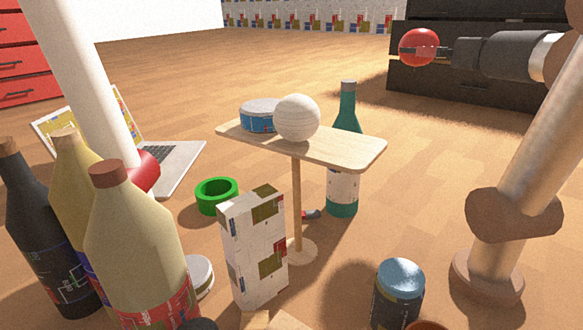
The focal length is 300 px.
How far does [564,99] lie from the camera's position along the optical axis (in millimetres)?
323

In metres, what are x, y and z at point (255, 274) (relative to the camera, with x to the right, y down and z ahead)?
(-0.055, 0.167, 0.460)

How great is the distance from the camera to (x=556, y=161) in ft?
1.157

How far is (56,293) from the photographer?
45.7 cm

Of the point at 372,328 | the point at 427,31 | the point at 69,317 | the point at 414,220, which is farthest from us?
the point at 414,220

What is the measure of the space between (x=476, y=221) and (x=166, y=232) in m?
0.436

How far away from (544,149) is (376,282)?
0.862 feet

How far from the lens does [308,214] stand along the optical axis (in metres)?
0.677

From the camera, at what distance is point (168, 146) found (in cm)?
102.9

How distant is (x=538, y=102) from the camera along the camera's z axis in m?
1.127

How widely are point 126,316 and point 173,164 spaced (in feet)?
2.081

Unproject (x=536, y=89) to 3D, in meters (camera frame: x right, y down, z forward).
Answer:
(0.905, -0.280, 1.115)

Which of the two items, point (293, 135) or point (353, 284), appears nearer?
point (293, 135)

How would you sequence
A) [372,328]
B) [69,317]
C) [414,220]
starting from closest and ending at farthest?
[372,328]
[69,317]
[414,220]

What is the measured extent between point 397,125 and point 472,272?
0.737 meters

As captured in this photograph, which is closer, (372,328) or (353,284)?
(372,328)

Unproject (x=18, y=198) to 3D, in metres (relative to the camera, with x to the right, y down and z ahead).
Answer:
(-0.355, 0.043, 0.394)

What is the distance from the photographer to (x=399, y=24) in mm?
1334

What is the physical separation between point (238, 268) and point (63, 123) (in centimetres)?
65.2

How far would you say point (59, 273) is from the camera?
44.2 cm

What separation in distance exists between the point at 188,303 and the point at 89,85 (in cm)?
34.9

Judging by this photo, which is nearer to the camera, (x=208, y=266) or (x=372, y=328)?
(x=372, y=328)

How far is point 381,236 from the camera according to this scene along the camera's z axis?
63.0 cm
